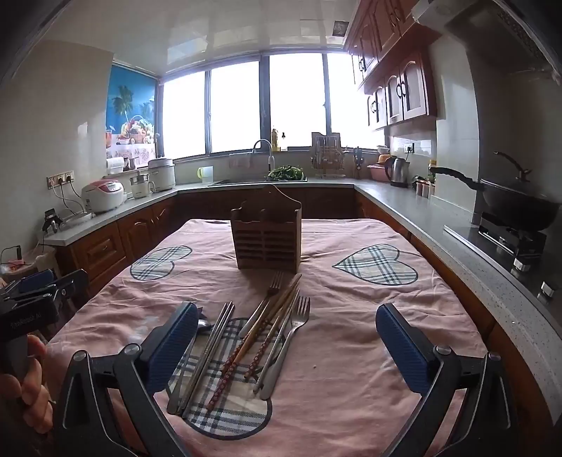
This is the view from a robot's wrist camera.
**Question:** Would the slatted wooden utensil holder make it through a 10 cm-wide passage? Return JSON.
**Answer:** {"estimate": false}

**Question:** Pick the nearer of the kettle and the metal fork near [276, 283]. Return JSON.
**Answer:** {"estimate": "metal fork"}

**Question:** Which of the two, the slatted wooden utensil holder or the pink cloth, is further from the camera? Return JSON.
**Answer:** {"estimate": "slatted wooden utensil holder"}

